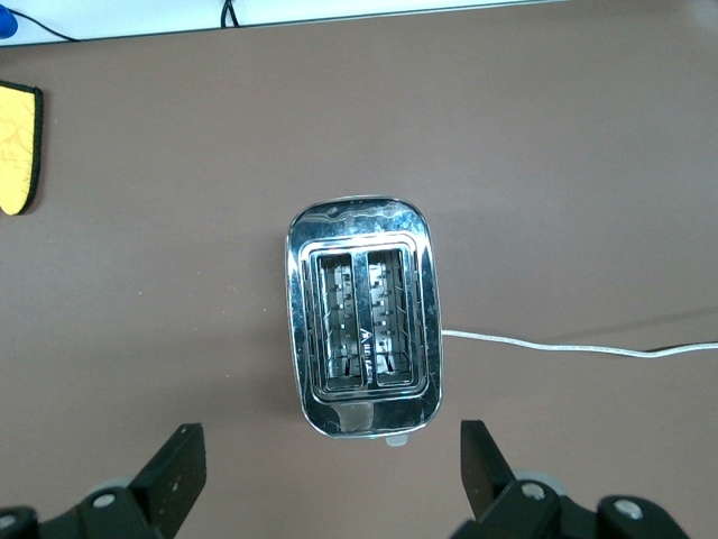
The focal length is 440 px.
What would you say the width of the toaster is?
Just about 15.5 cm.
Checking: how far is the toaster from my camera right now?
It's about 44.9 cm away.
